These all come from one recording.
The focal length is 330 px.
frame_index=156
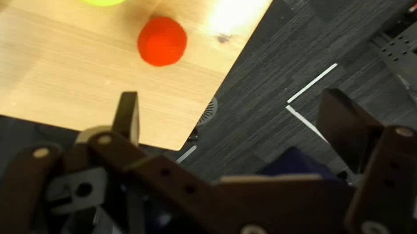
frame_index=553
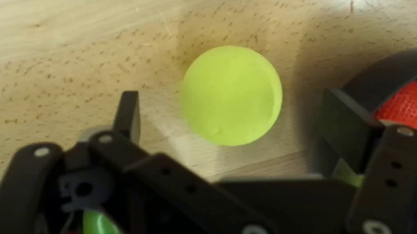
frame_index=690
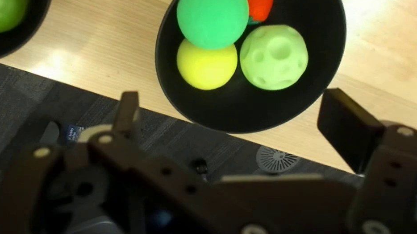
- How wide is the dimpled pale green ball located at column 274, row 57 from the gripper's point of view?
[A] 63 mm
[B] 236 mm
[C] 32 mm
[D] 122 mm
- [A] 63 mm
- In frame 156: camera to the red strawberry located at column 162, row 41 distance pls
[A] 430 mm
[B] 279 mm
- [B] 279 mm
